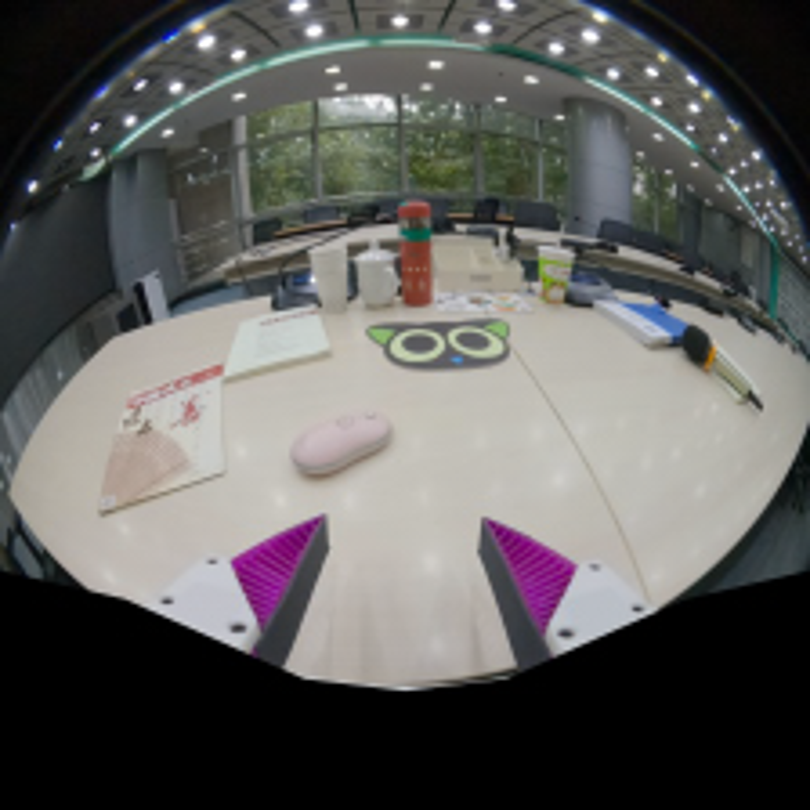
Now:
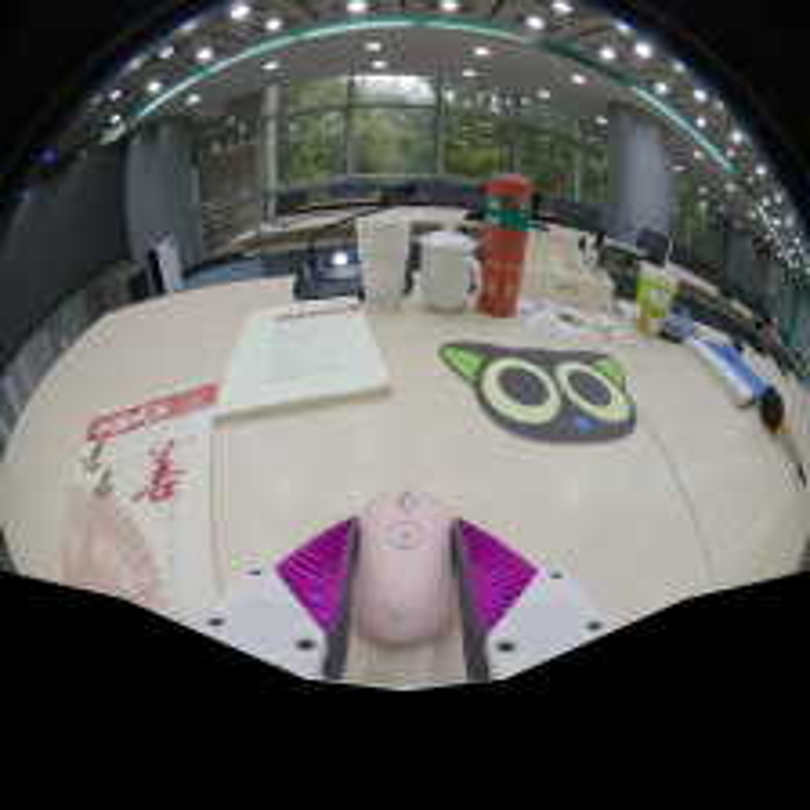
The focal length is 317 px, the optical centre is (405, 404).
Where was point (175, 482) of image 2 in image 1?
[199, 413]
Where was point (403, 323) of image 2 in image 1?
[346, 318]
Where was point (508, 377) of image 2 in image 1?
[409, 340]
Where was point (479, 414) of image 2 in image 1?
[384, 361]
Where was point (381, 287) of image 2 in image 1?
[331, 296]
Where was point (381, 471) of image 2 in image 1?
[320, 390]
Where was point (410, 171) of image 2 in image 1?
[379, 188]
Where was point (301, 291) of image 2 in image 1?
[277, 304]
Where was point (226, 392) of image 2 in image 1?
[229, 366]
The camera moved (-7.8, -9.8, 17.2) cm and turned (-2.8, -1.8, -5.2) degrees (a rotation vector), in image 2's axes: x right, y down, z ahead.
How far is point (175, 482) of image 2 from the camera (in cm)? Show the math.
Same point in image 1: (199, 413)
Lens distortion: too large to triangulate
Estimated depth ≈ 21.0 cm
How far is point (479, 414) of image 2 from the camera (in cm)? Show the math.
Same point in image 1: (384, 361)
Lens distortion: small
Corrected for the turn = (384, 361) rotated by (2.8, 1.8, 5.2) degrees = (399, 344)
Shift in x = 399 − 479 = -80 px
Pixels from centre = 399 − 405 = -6 px
Depth = (focal length × move right − pixels from centre × move ahead) / shift = (317 × (-7.8) − (-6) × 17.2) / (-80) = (-2472.6 − (-103.2)) / (-80) = -2369.4 / (-80) = 29.6 cm
